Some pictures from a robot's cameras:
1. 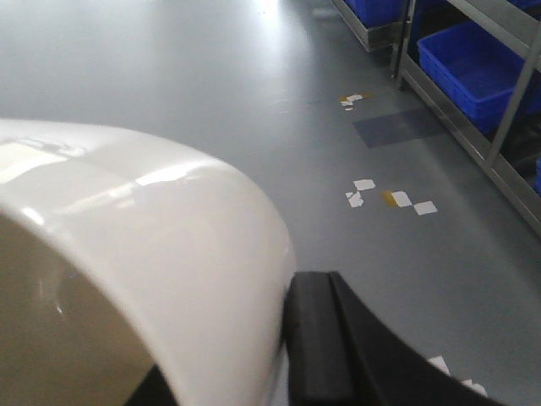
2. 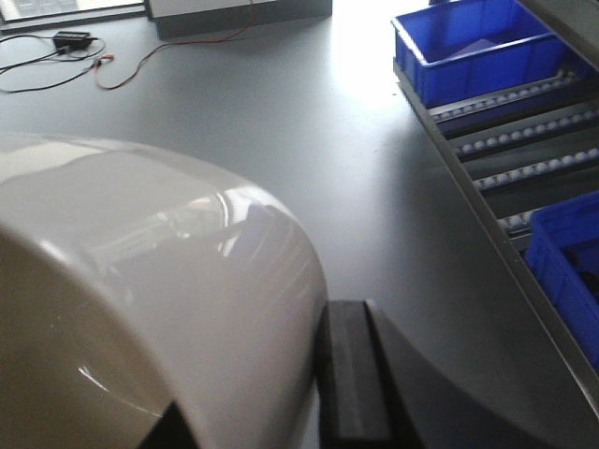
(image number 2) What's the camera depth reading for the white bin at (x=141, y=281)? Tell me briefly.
7.5 cm or so.

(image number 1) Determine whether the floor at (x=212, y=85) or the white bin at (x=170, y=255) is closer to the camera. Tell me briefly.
The white bin is the nearer one.

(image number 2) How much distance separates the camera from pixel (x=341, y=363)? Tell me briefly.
9.3 cm or so.

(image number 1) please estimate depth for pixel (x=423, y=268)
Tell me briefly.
It's 120.3 cm away.

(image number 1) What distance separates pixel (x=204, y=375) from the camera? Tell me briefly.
Pixel (x=204, y=375) sits about 8.0 cm away.

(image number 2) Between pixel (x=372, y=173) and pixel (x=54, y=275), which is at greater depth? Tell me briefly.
Probably pixel (x=372, y=173).

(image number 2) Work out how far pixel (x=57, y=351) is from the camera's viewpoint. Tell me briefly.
That's 16.4 cm.

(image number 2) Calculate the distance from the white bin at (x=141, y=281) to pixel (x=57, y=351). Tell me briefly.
Around 11.5 cm, point to point.

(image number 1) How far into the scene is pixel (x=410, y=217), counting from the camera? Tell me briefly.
About 133.2 cm from the camera.

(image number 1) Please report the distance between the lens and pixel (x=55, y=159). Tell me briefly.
Close to 9.2 cm.

